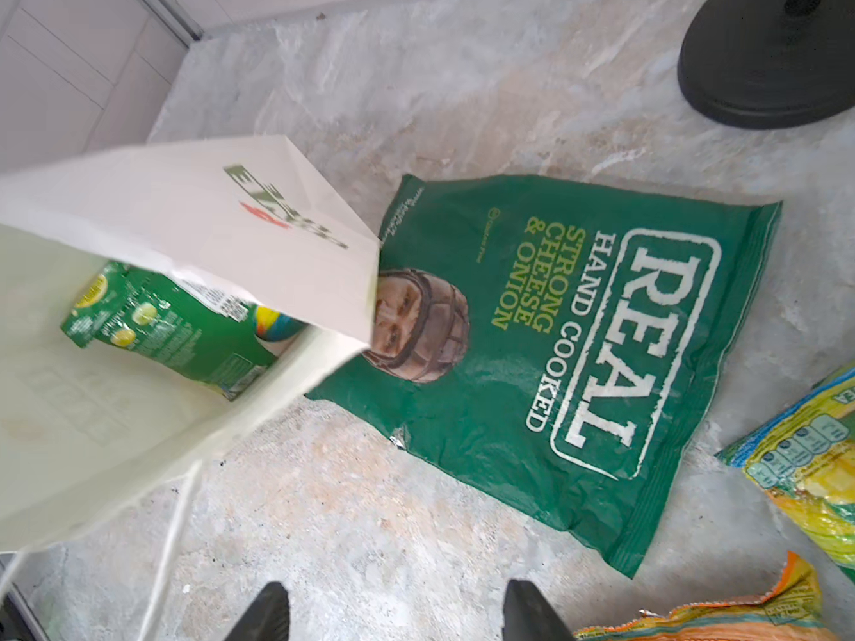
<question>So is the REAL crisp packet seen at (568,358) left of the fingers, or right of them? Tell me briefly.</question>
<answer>Confirmed: right.</answer>
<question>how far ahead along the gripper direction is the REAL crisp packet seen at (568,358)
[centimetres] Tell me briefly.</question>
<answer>17.8 cm forward.</answer>
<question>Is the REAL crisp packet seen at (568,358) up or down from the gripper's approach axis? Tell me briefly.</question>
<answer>It's down.</answer>
